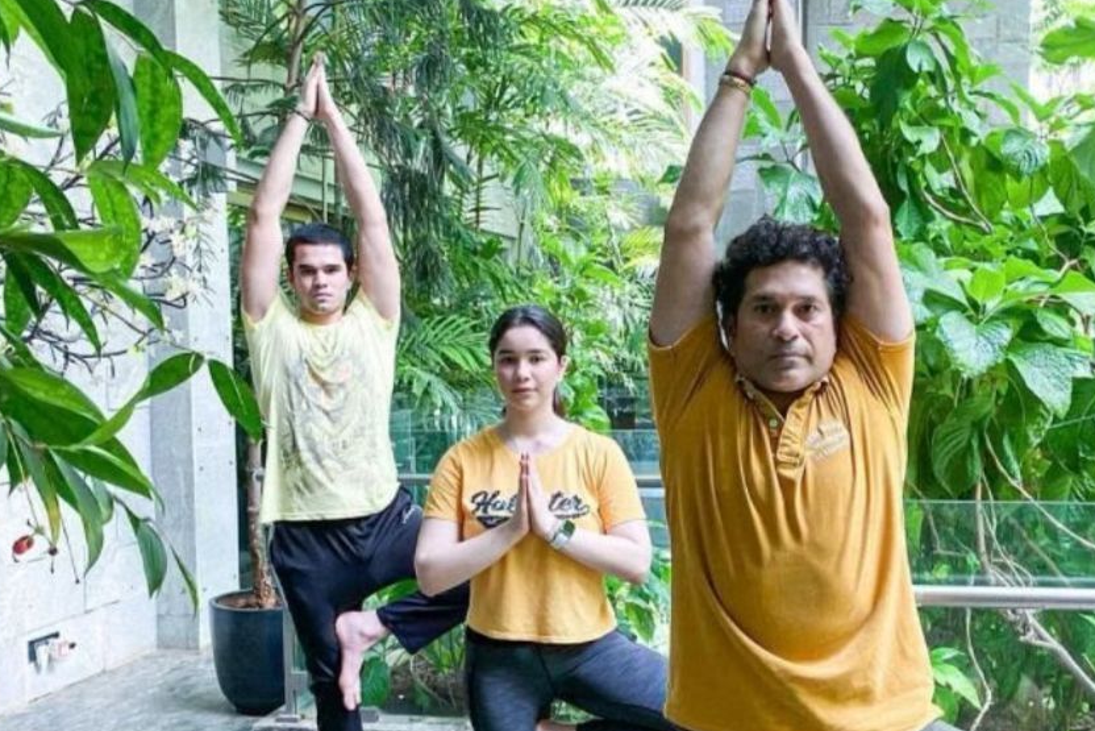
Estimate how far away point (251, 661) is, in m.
3.625
